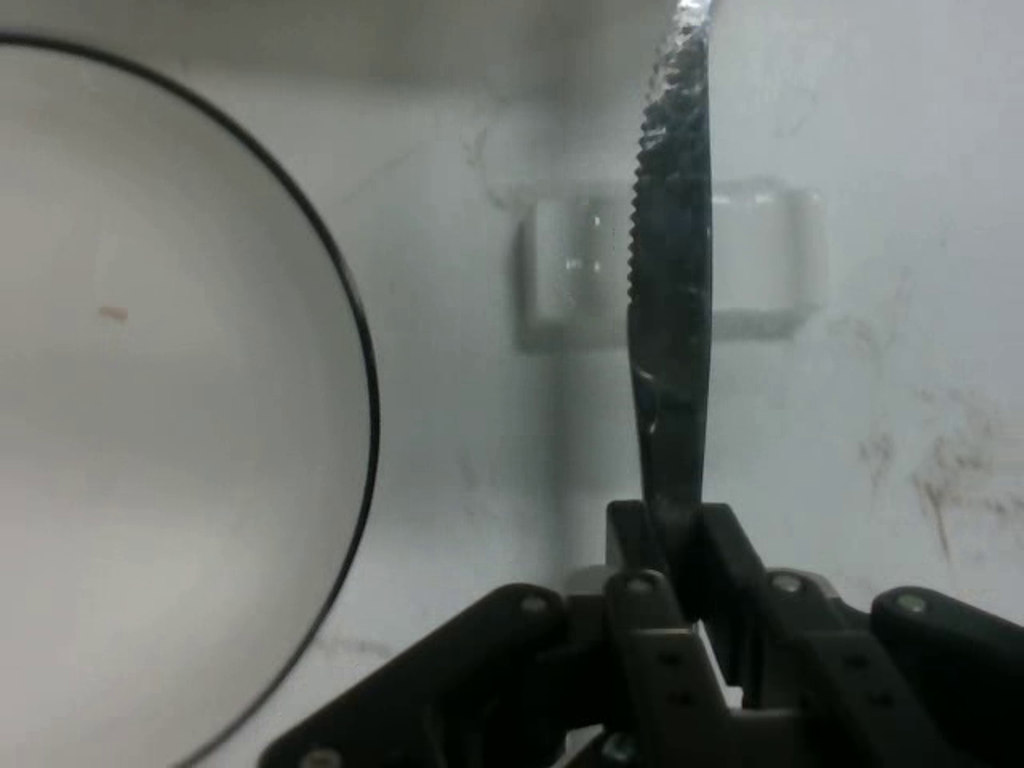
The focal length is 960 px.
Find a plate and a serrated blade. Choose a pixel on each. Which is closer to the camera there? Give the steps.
Plate: pixel (189, 380), depth ≈ 23.6 cm
Serrated blade: pixel (669, 264), depth ≈ 16.9 cm
Comparison: 16.9 < 23.6
Closer: serrated blade
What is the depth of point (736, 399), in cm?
24.4
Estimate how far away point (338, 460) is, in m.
0.232
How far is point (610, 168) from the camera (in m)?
0.247
